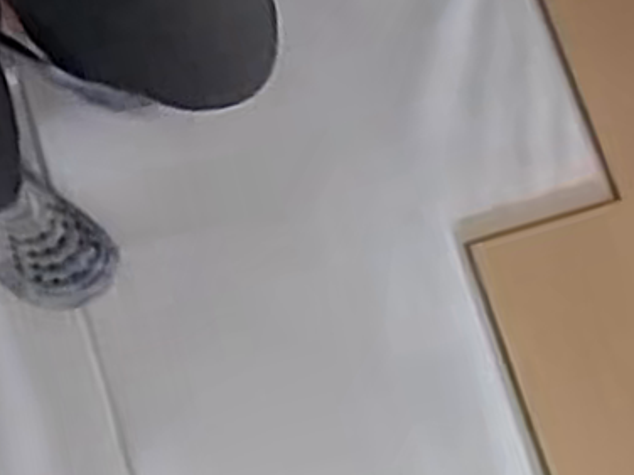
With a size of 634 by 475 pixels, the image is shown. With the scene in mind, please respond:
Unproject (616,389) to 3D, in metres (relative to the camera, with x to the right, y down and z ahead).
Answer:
(0.334, 0.169, 1.511)

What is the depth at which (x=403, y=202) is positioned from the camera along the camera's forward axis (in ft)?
4.987

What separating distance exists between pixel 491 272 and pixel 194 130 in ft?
1.280

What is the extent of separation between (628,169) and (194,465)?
2.048 feet

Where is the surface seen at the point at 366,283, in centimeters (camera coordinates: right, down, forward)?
(5.5, 5.2, 150.0)

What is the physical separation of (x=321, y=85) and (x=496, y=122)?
220 mm

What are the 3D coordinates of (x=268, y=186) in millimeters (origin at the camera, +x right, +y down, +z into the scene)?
(-59, -62, 1504)

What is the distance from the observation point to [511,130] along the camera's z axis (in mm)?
1567

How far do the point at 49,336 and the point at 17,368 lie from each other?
52 millimetres

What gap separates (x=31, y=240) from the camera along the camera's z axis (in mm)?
1419

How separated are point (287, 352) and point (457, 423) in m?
0.206

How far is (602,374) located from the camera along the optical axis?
4.968 feet

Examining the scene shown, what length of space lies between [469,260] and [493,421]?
0.188 m

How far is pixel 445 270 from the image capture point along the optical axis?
5.000 ft

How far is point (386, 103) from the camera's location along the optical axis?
154.0 centimetres

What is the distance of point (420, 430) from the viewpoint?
148.0cm

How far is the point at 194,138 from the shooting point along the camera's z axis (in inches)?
59.18

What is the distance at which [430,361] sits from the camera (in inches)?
58.68
